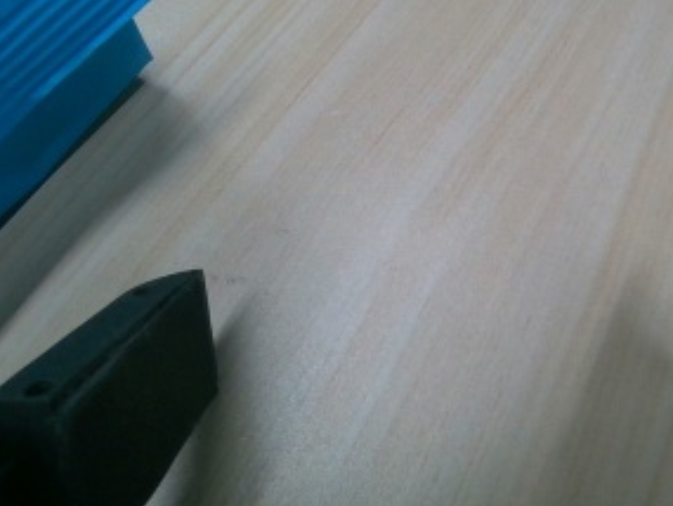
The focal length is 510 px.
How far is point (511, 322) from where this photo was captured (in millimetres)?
101

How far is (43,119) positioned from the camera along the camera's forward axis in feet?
0.369

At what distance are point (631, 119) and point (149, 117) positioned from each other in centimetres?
12.2

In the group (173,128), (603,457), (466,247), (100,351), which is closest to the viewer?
(100,351)

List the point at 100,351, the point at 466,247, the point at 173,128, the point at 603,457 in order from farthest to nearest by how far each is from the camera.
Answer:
the point at 173,128 > the point at 466,247 > the point at 603,457 > the point at 100,351

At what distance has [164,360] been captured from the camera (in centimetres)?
7.6

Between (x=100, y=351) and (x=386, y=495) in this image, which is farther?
(x=386, y=495)

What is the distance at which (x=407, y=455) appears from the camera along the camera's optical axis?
0.092m

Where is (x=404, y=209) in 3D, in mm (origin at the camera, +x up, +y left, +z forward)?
(10, -16, 116)

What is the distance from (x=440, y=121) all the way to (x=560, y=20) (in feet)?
0.174

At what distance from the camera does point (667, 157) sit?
11.6 cm

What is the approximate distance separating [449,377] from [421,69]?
8.3 cm

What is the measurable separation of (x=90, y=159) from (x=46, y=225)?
19mm

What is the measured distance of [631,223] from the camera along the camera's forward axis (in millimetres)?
109

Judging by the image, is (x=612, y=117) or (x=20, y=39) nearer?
(x=20, y=39)

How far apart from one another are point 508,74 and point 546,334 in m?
0.072

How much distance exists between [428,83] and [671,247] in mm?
72

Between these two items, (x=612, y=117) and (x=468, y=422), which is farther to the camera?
(x=612, y=117)

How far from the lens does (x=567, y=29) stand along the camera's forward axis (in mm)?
138

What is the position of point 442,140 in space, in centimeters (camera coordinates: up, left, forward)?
(2.8, -2.6, 12.4)

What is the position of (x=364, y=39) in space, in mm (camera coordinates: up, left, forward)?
(60, -8, 143)

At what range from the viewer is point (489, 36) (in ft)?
0.458

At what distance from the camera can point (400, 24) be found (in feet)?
0.475
